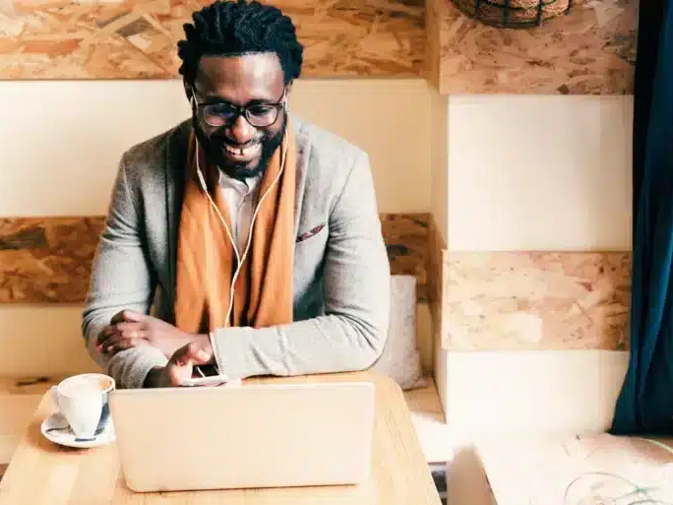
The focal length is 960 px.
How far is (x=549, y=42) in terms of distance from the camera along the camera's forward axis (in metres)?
2.21

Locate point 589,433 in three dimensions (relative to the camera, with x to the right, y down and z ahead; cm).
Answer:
(64, 46, 242)

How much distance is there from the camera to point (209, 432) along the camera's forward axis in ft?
4.46

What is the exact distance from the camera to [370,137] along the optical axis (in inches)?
104

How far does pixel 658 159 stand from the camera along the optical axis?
7.03 ft

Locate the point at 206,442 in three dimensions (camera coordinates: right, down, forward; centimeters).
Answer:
(-19, 27, 137)

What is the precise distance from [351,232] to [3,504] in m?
0.96

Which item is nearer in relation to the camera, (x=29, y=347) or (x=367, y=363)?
(x=367, y=363)

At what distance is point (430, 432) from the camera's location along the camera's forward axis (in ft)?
7.83

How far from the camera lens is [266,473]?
1406mm

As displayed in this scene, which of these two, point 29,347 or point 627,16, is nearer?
point 627,16

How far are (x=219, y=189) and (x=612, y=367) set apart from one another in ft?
3.52

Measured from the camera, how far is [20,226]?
2670mm

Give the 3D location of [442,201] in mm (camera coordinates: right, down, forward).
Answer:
(270, -130, 2440)

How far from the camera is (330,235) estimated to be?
213cm

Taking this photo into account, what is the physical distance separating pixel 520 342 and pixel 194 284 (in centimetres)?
84

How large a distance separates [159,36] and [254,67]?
0.69 meters

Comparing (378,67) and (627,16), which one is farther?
(378,67)

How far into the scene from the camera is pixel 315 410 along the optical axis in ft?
4.45

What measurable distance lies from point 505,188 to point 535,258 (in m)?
0.19

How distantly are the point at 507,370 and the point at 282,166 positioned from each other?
0.79 m
